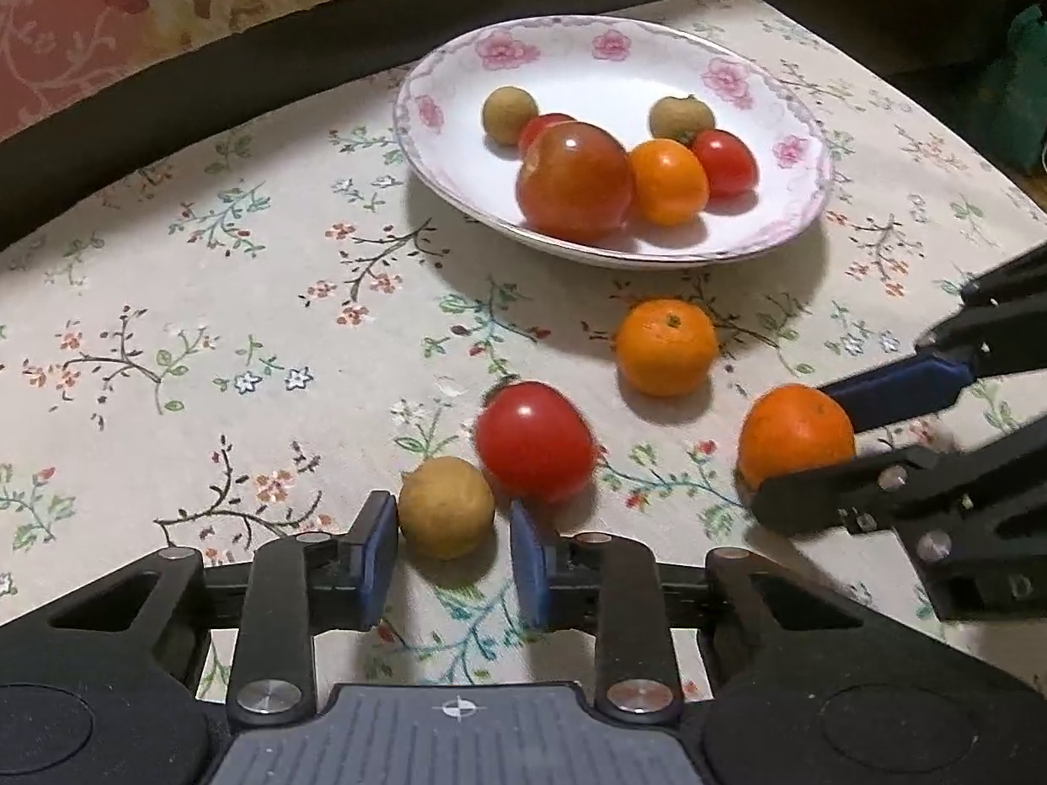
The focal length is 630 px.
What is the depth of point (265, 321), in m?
0.222
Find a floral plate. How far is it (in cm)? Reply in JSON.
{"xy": [602, 71], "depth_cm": 29.3}
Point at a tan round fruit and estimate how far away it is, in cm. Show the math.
Position in the image: (448, 508)
Edges: (446, 456), (446, 559)
Size in pixels = 559 − 456 = 103 px
Physical size ≈ 2.6 cm
Depth = focal length × physical size ÷ size in pixels = 630 × 2.6 ÷ 103 = 15.9 cm
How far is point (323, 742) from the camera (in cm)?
5.2
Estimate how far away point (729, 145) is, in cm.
22.7
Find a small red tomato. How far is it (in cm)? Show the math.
Position in the image: (532, 440)
Edges: (491, 399), (581, 489)
Size in pixels = √((581 − 491)² + (489 − 399)²) = 127 px
Physical size ≈ 3.3 cm
Depth = focal length × physical size ÷ size in pixels = 630 × 3.3 ÷ 127 = 16.4 cm
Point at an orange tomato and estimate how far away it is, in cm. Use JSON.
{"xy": [668, 173], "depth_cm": 21.4}
